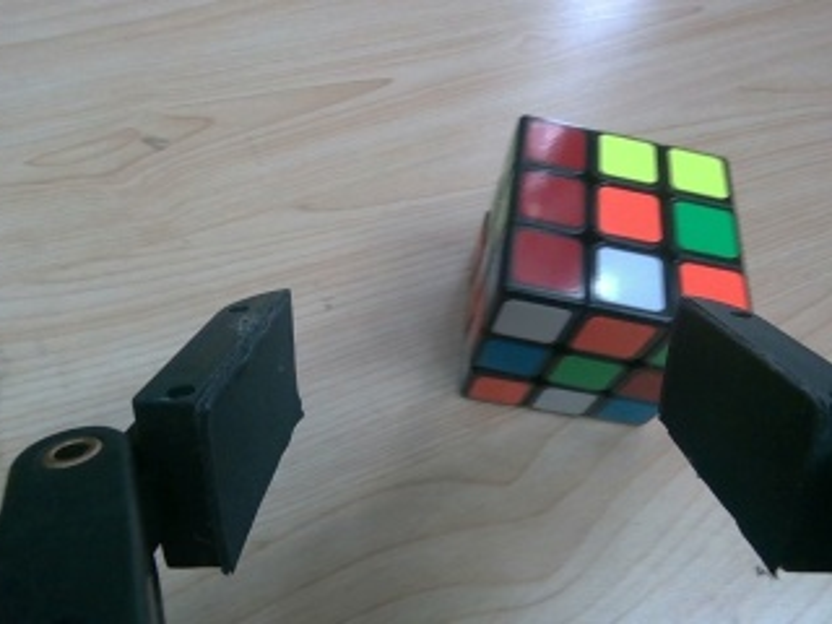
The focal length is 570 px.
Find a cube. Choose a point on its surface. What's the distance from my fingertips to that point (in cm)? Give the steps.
Where the fingertips would meet: at (477, 350), depth ≈ 11.4 cm
Cube: at (609, 224), depth ≈ 13.0 cm
Ahead = object depth - fingertip depth = 13.0 - 11.4 = 1.6 cm
Right of the fingertips ≈ 3.2 cm
Down from the fingertips ≈ -2.8 cm
Straight-line distance = √(ahead² + right² + down²) = √(1.6² + 3.2² + (-2.8)²) = 4.5 cm
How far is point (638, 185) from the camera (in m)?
0.137
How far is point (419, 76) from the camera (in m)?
0.233
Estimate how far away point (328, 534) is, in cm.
14.2
